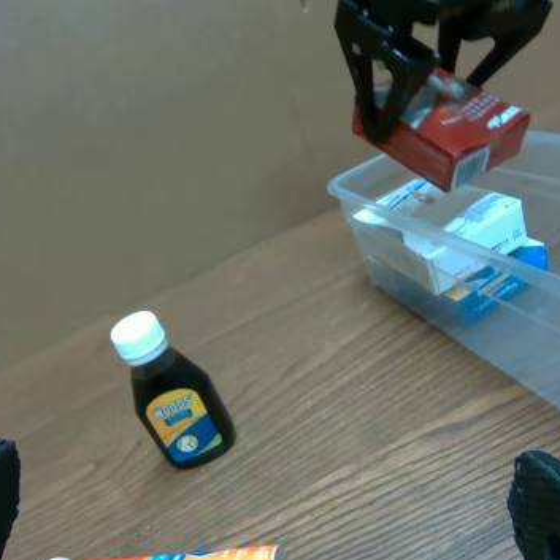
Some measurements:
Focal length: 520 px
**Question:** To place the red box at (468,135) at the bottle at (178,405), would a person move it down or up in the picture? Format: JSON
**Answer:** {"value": "down"}

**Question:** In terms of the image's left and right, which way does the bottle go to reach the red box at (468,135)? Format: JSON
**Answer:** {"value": "right"}

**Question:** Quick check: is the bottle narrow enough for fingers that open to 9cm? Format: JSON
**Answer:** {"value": true}

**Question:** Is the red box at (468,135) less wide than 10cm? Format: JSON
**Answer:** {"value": true}

